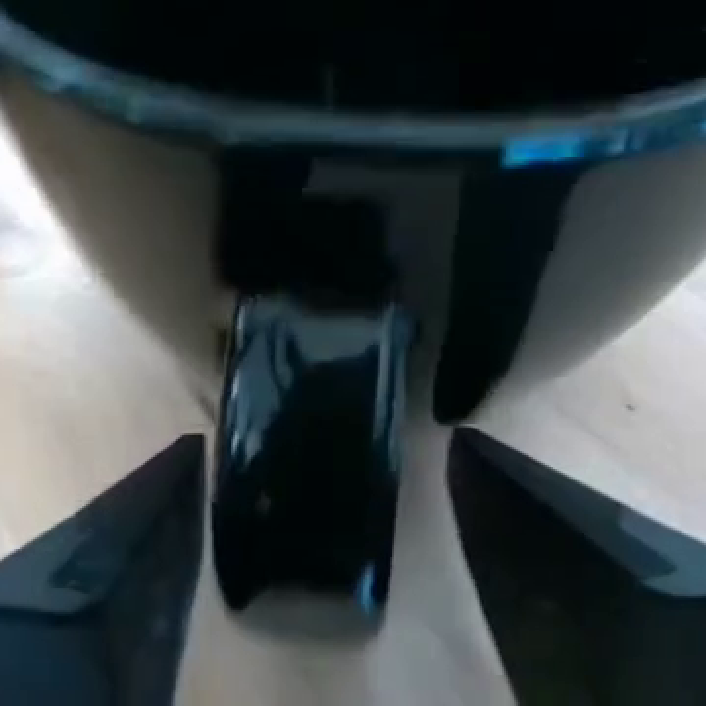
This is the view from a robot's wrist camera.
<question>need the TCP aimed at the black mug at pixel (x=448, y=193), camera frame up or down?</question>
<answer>up</answer>
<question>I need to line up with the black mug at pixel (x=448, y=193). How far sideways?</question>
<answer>0.005 meters to the right</answer>
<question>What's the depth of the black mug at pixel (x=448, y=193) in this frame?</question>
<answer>0.054 meters</answer>
